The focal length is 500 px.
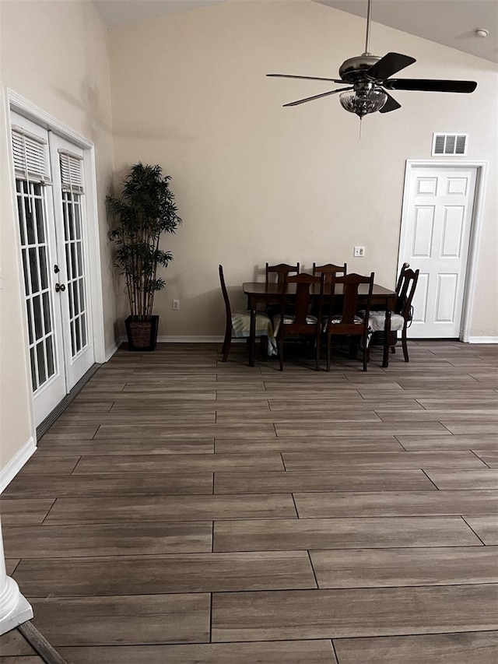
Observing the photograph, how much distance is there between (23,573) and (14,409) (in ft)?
3.51

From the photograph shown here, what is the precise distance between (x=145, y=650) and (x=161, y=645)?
53 millimetres

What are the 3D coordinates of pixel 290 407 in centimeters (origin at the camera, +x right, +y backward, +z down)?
(33, -395, 59)

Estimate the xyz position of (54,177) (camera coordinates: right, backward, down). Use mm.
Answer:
(-1480, -3832, -1170)

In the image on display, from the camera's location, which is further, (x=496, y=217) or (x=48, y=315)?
(x=496, y=217)

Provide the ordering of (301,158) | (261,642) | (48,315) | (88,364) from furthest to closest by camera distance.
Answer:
(301,158), (88,364), (48,315), (261,642)

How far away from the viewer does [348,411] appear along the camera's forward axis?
3.89 meters

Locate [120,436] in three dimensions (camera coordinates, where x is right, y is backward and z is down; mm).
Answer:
(-863, -3383, 699)

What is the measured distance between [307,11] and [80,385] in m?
4.55

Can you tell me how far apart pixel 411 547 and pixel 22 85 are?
3.32 meters

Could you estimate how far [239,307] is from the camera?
5977mm

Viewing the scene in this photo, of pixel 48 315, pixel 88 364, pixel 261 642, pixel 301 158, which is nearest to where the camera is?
pixel 261 642

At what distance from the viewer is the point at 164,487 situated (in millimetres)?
2748

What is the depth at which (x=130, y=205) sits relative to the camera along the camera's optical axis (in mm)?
5484

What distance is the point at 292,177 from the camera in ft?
18.8

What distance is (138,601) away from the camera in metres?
1.93

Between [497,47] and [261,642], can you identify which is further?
[497,47]

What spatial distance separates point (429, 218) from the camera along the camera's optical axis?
5.97 meters

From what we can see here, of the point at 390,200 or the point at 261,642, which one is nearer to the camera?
the point at 261,642

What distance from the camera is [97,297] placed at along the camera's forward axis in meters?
4.99

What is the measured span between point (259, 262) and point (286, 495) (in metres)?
3.60

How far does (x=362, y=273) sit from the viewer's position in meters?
6.00

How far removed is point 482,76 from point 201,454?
523 centimetres
